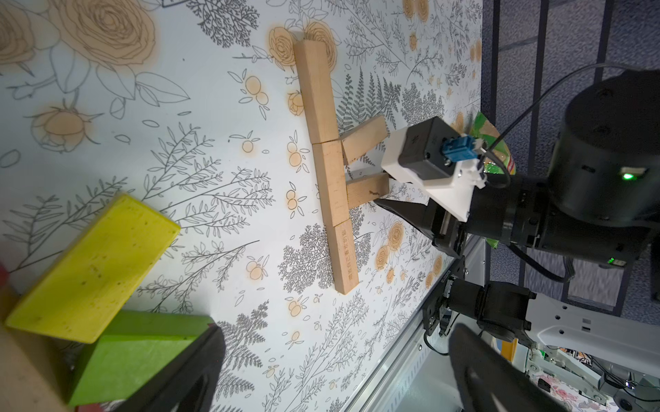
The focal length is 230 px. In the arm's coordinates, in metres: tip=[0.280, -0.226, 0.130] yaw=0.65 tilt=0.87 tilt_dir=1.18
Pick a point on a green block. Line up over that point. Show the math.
Green block: at (143, 353)
Where the gripper would land: (228, 269)
Offset right in the picture ≈ -0.053 m
Offset up in the picture ≈ -0.021 m
Picture right, in the arm's axes = (cos(yaw), sin(yaw)) = (cos(0.65), sin(0.65)) = (0.796, 0.605)
Picture up, in the arm's axes = (-sin(yaw), cos(yaw)) = (-0.605, 0.796)
Move = offset right × picture right + offset up × picture up = -0.053 × (0.796, 0.605) + (-0.021) × (-0.605, 0.796) = (-0.029, -0.049) m
Target = tip + move = (0.280, -0.226) + (-0.029, -0.049) = (0.251, -0.275) m
Distance to move = √((-0.029)² + (-0.049)²) = 0.057 m
Lined up to begin with (within 0.02 m)? 0.057 ≥ 0.02, so no
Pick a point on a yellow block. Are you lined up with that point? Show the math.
Yellow block: at (92, 267)
Where the gripper would land: (228, 269)
Offset right in the picture ≈ -0.068 m
Offset up in the picture ≈ 0.025 m
Picture right, in the arm's axes = (cos(yaw), sin(yaw)) = (cos(0.65), sin(0.65)) = (0.796, 0.605)
Picture up, in the arm's axes = (-sin(yaw), cos(yaw)) = (-0.605, 0.796)
Move = offset right × picture right + offset up × picture up = -0.068 × (0.796, 0.605) + 0.025 × (-0.605, 0.796) = (-0.069, -0.021) m
Target = tip + move = (0.280, -0.226) + (-0.069, -0.021) = (0.211, -0.247) m
Distance to move = √((-0.069)² + (-0.021)²) = 0.072 m
Lined up (within 0.02 m)? 0.072 ≥ 0.02, so no
